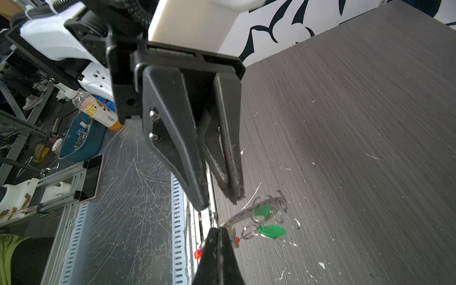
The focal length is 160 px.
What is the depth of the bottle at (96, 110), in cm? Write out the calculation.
Real size ≈ 6.3 cm
Edges: (92, 117), (102, 103)
Size in pixels = √((102 − 92)² + (117 − 103)²) = 17 px
Depth = focal length × real size / size in pixels = 160 × 6.3 / 17 = 59.3 cm
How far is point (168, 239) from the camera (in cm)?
41.6
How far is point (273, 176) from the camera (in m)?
0.400
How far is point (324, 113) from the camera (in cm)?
42.7
